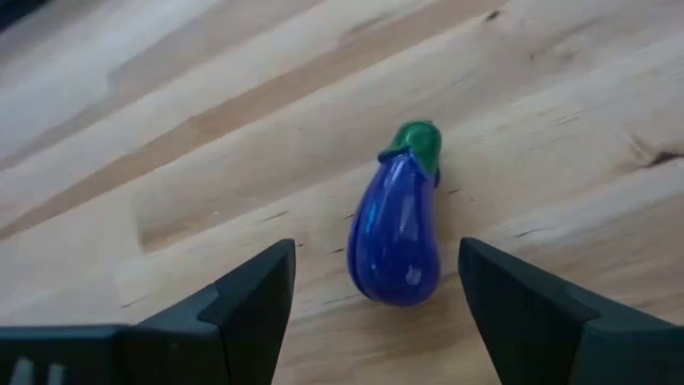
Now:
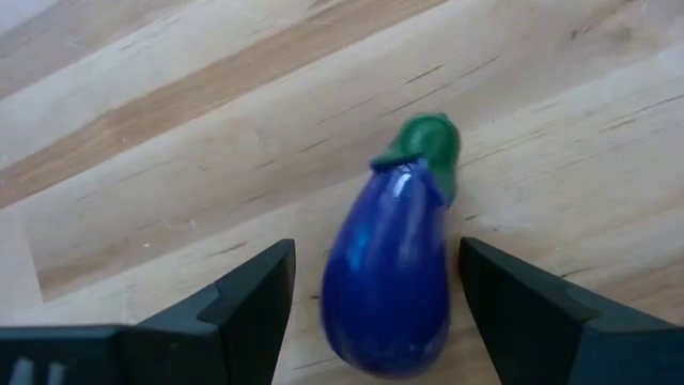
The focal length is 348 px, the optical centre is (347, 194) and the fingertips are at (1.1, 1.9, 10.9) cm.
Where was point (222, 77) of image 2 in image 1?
[273, 91]
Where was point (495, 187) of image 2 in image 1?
[472, 169]
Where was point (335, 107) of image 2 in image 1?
[354, 112]
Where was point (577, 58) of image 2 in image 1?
[533, 74]
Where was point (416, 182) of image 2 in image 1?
[408, 170]
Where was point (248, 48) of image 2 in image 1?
[292, 70]
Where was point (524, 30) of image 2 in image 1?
[495, 54]
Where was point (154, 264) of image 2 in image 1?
[222, 227]
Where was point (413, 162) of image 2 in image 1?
[406, 155]
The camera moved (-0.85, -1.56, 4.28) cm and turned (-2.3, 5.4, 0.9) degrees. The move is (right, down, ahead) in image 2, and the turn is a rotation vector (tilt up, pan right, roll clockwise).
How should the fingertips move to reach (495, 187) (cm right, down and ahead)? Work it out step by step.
In image 1: (472, 169)
Lens distortion: small
Corrected for the turn = (472, 169) rotated by (2.3, -5.4, -0.9) degrees = (436, 154)
Shift in x = 436 - 495 = -59 px
Pixels from centre = 436 - 347 = 89 px
Depth = (focal length * move right - pixels from centre * move ahead) / shift = (348 * (-0.85) - 89 * 4.28) / (-59) = (-295.8 - 380.92) / (-59) = -676.72 / (-59) = 11.5 cm
Right of the camera = (x - centre x) * depth / focal length = (495 - 347) * 11.5 / 348 = 4.9 cm
Down from the camera = (y - centre y) * depth / focal length = (187 - 194) * 11.5 / 348 = -0.2 cm
Offset = (right, down, depth) - fingertips = (4.9, -0.2, 11.5) - (1.1, 1.9, 10.9) = (3.8, -2.1, 0.6) cm
Between the fingers? maybe
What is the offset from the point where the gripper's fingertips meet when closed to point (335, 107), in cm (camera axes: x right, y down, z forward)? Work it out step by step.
In image 1: (354, 112)
Lens distortion: small
Corrected for the turn = (354, 112) rotated by (2.3, -5.4, -0.9) degrees = (320, 97)
Shift in x = 320 - 335 = -15 px
Pixels from centre = 320 - 347 = -27 px
Depth = (focal length * move right - pixels from centre * move ahead) / shift = (348 * (-0.85) - (-27) * 4.28) / (-15) = (-295.8 - (-115.56)) / (-15) = -180.24 / (-15) = 12.0 cm
Right of the camera = (x - centre x) * depth / focal length = (335 - 347) * 12.0 / 348 = -0.4 cm
Down from the camera = (y - centre y) * depth / focal length = (107 - 194) * 12.0 / 348 = -3.0 cm
Offset = (right, down, depth) - fingertips = (-0.4, -3.0, 12.0) - (1.1, 1.9, 10.9) = (-1.5, -4.9, 1.1) cm
Between the fingers? no
